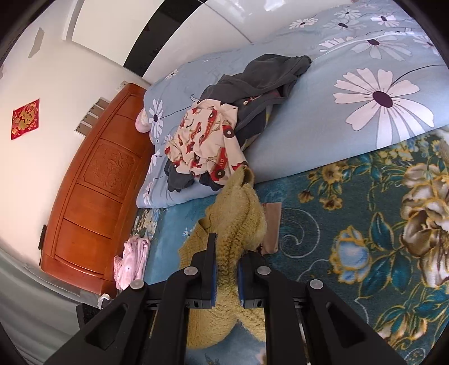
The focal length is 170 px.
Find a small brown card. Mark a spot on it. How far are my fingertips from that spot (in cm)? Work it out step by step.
Where the fingertips would meet: at (225, 240), depth ≈ 12.9 cm
Small brown card: at (272, 227), depth ≈ 32.6 cm
Ahead = object depth - fingertip depth = 32.6 - 12.9 = 19.7 cm
Right of the fingertips ≈ 9.5 cm
Down from the fingertips ≈ 3.3 cm
Total distance = sqrt(ahead^2 + right^2 + down^2) = sqrt(19.7^2 + 9.5^2 + 3.3^2) = 22.1 cm
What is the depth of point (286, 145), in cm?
33.0
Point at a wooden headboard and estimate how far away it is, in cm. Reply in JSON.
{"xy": [95, 196], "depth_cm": 94.5}
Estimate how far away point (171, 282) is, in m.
0.07
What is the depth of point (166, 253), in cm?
60.8
